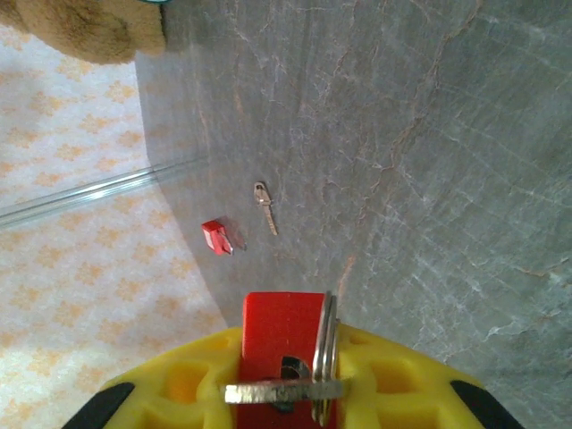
the spot at x=283, y=242 to the key near x=283, y=391 dist (centimetres): 27
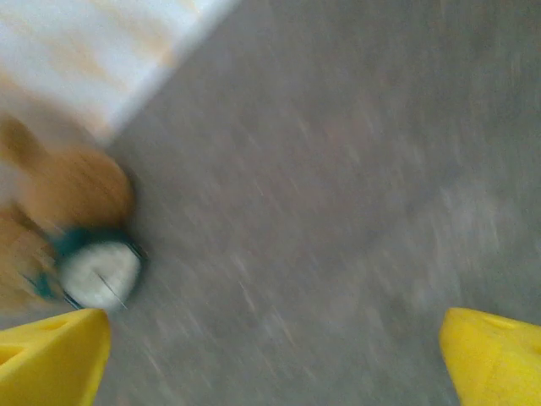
the alarm clock near x=97, y=275 to the teddy bear near x=72, y=190 dist (centimetres): 10
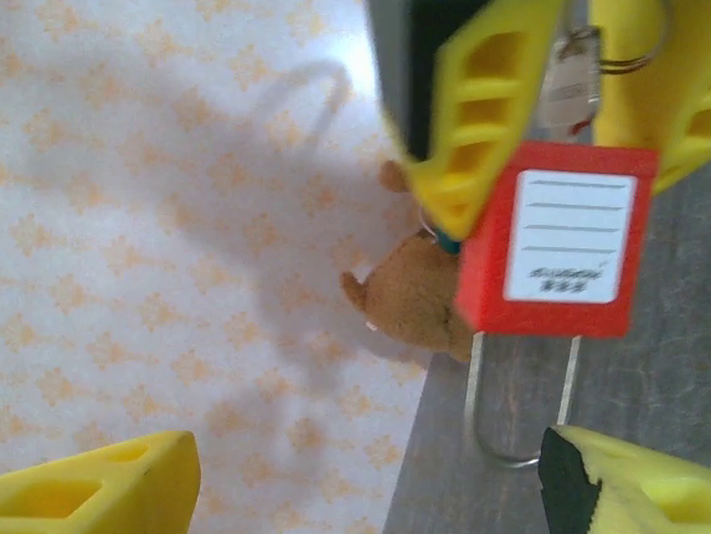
the silver key near x=570, y=80 to the padlock near x=555, y=240 dist (centimetres): 4
